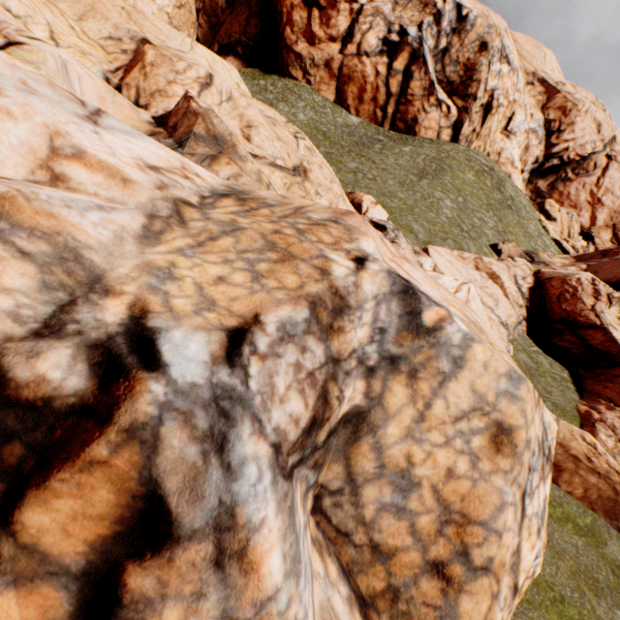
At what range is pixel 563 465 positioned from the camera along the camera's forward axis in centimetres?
1109

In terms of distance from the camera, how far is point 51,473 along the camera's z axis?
2.24 m

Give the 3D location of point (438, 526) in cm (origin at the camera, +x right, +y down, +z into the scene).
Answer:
(157, 264, 378)

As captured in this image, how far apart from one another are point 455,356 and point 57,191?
16.9 ft

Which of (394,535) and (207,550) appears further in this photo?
(394,535)

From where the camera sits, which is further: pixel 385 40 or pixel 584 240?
pixel 584 240

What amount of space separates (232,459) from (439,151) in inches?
1550

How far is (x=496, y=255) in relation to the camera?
24719mm

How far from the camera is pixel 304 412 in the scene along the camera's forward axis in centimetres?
319

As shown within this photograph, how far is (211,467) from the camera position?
2.32 m

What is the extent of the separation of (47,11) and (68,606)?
2160 centimetres

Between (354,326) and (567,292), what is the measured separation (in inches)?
846

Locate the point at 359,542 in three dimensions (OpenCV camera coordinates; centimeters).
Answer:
(60, 282, 375)

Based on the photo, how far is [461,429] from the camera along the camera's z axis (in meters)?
4.05

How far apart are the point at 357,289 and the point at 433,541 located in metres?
3.19

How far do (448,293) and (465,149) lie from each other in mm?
39766

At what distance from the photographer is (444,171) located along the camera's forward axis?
30.8 meters

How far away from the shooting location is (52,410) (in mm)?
2238

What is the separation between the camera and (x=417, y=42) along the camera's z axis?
32781mm

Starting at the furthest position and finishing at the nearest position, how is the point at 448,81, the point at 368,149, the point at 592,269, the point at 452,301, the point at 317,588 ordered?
the point at 448,81
the point at 368,149
the point at 592,269
the point at 452,301
the point at 317,588

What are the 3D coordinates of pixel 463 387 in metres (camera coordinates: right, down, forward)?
(2.07, 1.04, 4.17)

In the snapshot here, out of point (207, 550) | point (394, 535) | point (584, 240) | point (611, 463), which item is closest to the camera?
point (207, 550)
